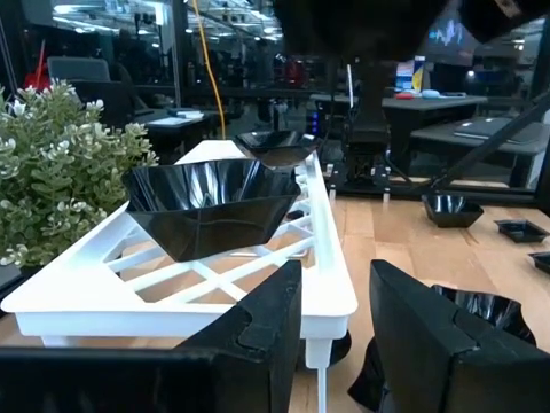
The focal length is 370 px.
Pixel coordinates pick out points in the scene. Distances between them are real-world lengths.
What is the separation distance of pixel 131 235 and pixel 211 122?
209.0cm

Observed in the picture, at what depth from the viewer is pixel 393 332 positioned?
0.083m

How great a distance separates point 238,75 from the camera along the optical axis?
3.188 meters

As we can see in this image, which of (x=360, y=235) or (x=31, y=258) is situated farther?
(x=360, y=235)

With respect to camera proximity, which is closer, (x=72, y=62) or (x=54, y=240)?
(x=54, y=240)

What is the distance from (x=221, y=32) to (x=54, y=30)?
1.355m

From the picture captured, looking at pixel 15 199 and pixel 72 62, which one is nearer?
pixel 15 199

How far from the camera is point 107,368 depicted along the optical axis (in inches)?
1.41

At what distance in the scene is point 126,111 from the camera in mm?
1753

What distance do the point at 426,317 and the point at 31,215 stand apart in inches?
11.81

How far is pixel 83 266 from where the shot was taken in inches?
7.30

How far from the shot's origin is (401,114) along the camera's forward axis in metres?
1.193

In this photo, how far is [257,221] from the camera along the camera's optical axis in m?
0.209

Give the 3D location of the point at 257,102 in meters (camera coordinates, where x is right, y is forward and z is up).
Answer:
(-0.144, 3.173, 0.877)

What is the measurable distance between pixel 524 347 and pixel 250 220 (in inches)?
6.25

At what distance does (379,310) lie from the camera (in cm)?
9.1

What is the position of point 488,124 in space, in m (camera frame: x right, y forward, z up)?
(0.752, 1.246, 0.288)
